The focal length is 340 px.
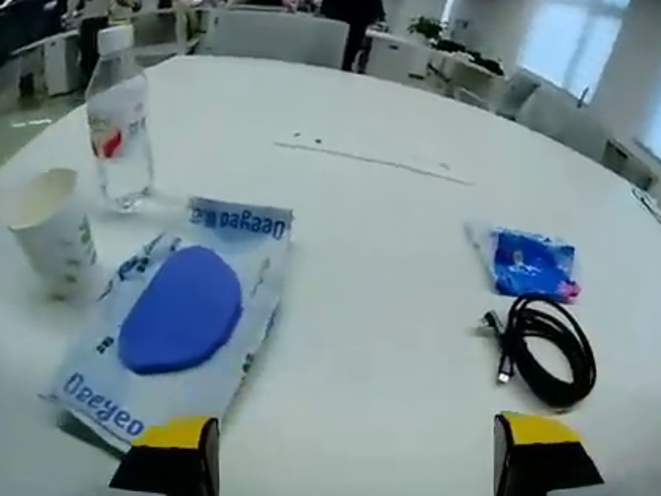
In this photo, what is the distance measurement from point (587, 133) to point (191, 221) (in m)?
1.61

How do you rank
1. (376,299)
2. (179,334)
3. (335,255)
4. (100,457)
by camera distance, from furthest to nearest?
(335,255) → (376,299) → (179,334) → (100,457)

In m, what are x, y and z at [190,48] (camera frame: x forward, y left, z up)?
(2.107, 1.120, 1.571)

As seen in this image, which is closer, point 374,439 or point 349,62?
point 374,439

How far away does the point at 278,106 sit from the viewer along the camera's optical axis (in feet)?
1.83

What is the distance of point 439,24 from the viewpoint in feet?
9.54

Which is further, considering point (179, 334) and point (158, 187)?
point (158, 187)

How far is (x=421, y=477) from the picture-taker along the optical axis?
0.524ft

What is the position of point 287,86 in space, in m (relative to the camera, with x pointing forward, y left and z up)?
(0.678, 0.099, 0.360)

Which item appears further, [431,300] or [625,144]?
[625,144]

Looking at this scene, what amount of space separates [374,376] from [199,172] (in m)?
0.29

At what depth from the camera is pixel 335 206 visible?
35.0 centimetres

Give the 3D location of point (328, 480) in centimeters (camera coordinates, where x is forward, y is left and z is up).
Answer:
(15.3, 0.3, -12.9)

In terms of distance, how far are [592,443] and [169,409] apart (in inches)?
12.65

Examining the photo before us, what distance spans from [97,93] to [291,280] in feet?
0.76

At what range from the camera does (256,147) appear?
16.66 inches

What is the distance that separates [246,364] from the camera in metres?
0.19

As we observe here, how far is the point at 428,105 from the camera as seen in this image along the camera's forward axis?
783mm

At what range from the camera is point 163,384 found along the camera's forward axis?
174mm

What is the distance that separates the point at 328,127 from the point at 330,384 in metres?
0.42

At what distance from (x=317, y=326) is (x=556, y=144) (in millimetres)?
1133

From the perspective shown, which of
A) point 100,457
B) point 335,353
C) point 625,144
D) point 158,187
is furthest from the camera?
point 625,144

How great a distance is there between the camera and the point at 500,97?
211.8 centimetres
